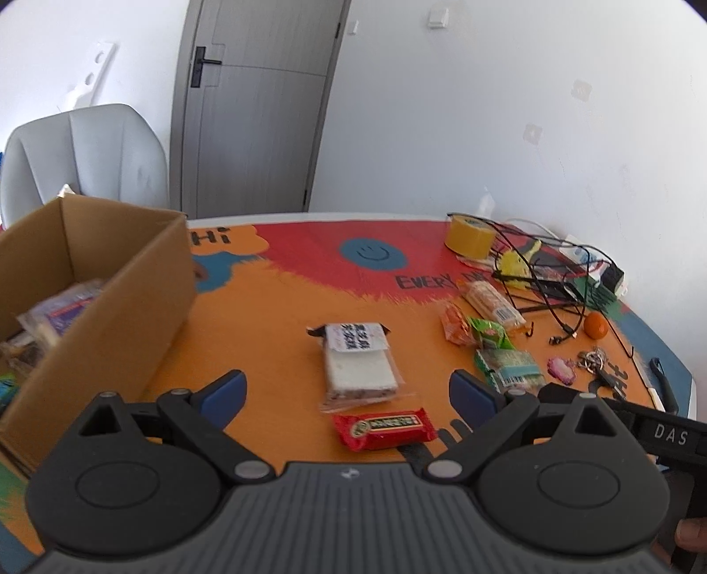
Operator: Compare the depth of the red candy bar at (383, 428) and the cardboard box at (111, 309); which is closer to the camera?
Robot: The cardboard box
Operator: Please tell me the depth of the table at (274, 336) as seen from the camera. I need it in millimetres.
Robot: 285 mm
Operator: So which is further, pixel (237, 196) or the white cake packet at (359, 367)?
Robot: Pixel (237, 196)
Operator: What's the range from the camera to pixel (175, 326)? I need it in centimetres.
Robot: 22.5 cm
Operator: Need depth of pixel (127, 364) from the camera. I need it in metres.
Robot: 0.161 m
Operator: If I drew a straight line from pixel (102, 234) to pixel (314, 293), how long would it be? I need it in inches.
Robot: 8.9 in
